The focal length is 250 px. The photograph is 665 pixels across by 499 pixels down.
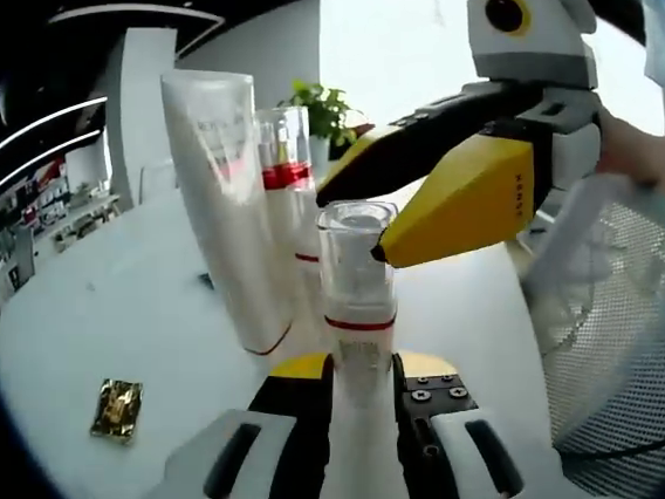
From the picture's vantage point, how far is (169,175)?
3.404 ft

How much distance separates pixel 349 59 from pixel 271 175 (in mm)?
2397

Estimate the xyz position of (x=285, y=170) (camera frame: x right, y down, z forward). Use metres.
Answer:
(-0.029, -0.047, 0.140)

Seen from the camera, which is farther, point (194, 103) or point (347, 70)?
point (347, 70)

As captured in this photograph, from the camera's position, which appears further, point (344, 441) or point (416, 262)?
point (344, 441)

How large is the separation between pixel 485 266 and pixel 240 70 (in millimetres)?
2951

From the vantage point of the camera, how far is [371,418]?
125 mm

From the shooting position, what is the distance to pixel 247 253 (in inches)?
4.56

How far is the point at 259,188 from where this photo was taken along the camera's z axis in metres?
0.12

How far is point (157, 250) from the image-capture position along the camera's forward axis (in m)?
0.37

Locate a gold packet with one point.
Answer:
(116,408)

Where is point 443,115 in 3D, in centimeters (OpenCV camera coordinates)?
(4.9, -6.1, 9.3)

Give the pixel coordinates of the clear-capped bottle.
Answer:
(356, 310)

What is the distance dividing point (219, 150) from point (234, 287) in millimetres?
65

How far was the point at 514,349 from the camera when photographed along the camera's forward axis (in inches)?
5.73

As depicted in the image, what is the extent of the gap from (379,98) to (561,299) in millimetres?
2253

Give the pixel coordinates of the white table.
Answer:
(107, 310)

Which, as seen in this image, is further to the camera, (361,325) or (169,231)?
(169,231)

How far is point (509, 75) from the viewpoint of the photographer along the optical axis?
0.275 ft

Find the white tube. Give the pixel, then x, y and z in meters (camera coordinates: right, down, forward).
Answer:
(226,205), at (-0.047, -0.019, 0.101)

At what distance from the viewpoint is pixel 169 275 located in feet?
0.95
